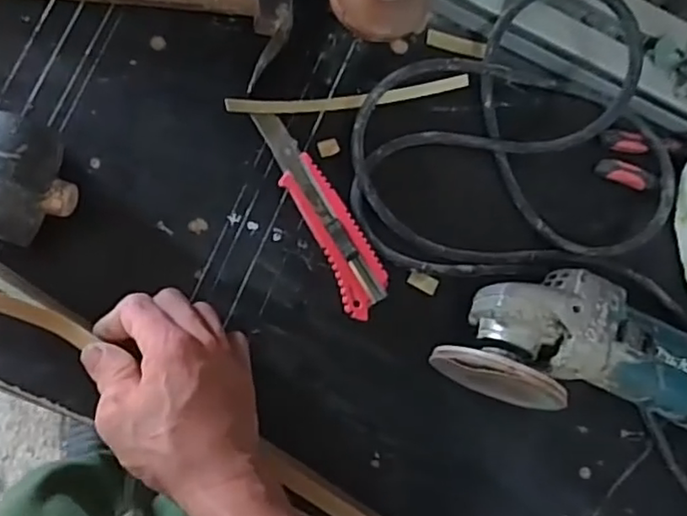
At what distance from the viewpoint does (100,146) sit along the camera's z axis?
1.526 feet

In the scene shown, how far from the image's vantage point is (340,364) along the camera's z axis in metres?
0.493

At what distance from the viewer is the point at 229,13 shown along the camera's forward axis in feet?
1.585

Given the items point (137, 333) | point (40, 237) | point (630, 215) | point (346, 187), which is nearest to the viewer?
point (137, 333)

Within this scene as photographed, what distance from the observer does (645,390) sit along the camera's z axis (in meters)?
0.481

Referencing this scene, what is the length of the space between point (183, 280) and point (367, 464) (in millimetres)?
194

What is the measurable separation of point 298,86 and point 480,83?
0.147 m

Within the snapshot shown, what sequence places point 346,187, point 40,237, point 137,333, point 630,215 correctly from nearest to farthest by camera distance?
point 137,333, point 40,237, point 346,187, point 630,215

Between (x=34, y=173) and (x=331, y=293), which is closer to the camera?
(x=34, y=173)

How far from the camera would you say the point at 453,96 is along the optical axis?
53.4cm

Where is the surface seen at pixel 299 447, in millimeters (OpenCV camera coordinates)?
(-33, 139, 475)

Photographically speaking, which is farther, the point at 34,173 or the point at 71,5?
the point at 71,5

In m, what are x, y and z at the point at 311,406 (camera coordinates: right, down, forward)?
(-0.025, 0.111, 0.484)

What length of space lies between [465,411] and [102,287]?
28.6cm

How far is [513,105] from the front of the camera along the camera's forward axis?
0.546 metres

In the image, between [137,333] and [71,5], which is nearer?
[137,333]

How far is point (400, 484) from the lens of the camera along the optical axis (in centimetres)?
49.3

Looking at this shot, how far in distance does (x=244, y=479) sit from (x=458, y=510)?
0.206m

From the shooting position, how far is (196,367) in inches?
14.86

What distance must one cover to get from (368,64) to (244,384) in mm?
272

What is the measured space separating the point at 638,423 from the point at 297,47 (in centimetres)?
40.0

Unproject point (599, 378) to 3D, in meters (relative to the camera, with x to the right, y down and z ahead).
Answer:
(0.179, 0.085, 0.476)

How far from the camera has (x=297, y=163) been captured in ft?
1.597
